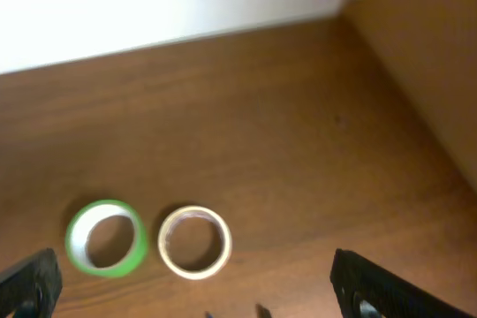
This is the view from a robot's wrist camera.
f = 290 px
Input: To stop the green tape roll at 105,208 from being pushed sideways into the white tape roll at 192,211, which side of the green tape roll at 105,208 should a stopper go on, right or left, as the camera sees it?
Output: right
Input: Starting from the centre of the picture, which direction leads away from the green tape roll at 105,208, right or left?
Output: right
